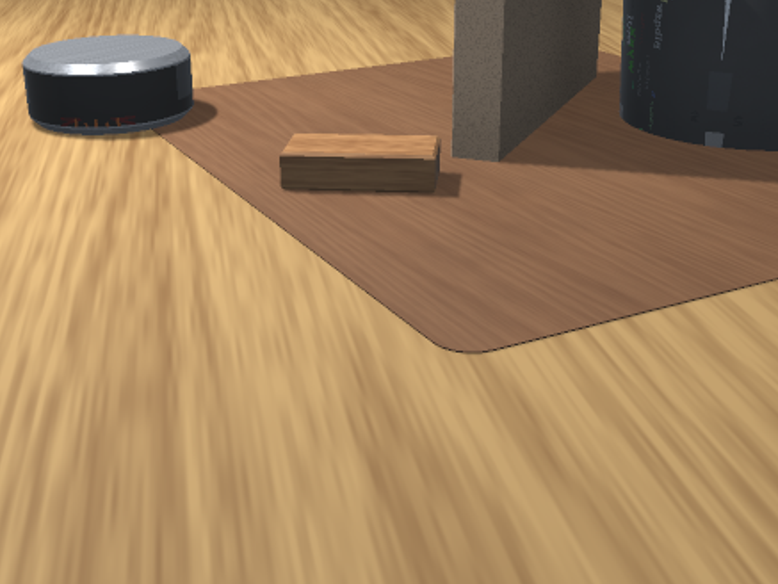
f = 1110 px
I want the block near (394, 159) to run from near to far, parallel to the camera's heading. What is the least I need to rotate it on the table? 84 deg
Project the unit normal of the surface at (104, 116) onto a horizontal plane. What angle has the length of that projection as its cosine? 0 deg
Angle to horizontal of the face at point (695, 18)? 88 deg
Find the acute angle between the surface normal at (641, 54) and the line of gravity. 88 deg
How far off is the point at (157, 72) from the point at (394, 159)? 15.6 cm
